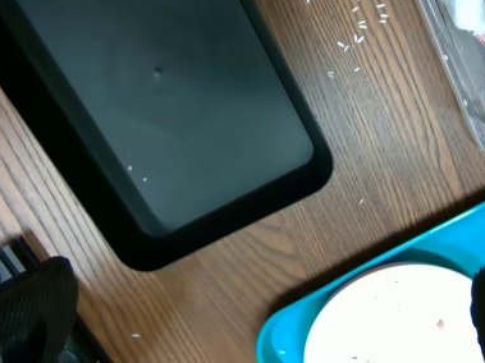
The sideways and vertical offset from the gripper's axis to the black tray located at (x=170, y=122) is 9 cm to the left and 7 cm down.
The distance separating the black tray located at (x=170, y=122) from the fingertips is 26 cm.
